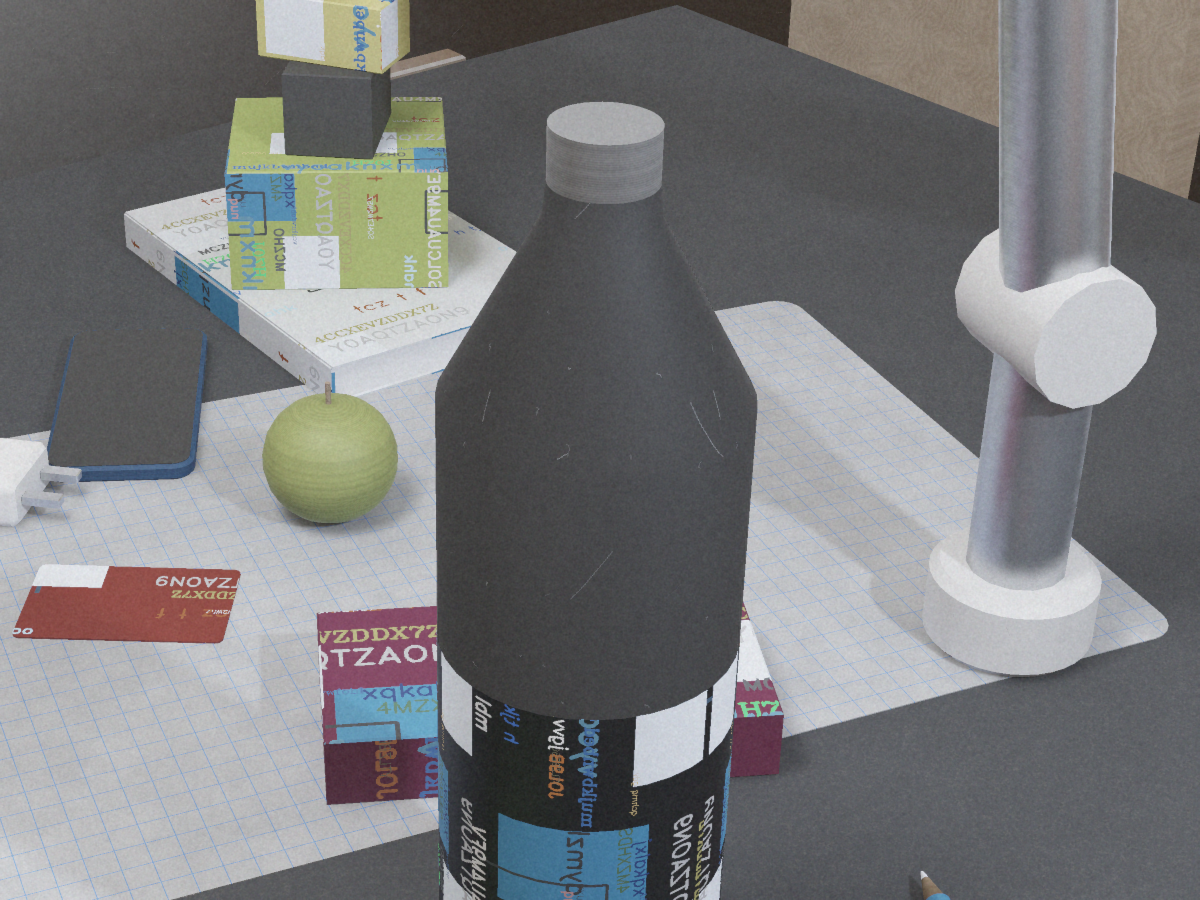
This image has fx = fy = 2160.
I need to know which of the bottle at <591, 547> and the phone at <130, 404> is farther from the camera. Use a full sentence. Comparing how far the bottle at <591, 547> and the phone at <130, 404> are from the camera, the farther is the phone.
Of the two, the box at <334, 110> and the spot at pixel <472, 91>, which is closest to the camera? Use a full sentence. In the comparison between the box at <334, 110> and the spot at pixel <472, 91>, the closer to the camera is the box at <334, 110>.
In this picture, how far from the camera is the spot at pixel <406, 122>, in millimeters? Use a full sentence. The distance between the lens and the spot at pixel <406, 122> is 1149 mm.
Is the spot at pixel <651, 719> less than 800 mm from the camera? Yes
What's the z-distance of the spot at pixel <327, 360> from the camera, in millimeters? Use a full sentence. The camera is separated from the spot at pixel <327, 360> by 1052 mm.
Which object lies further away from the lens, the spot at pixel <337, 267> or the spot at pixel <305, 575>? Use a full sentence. Of the spot at pixel <337, 267> and the spot at pixel <305, 575>, the one with the larger depth is the spot at pixel <337, 267>.
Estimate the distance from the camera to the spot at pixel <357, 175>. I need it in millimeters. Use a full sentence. From the viewpoint of this photo, the spot at pixel <357, 175> is 1090 mm away.
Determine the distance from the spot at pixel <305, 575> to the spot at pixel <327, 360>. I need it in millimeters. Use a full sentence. distance from the spot at pixel <305, 575> to the spot at pixel <327, 360> is roughly 160 mm
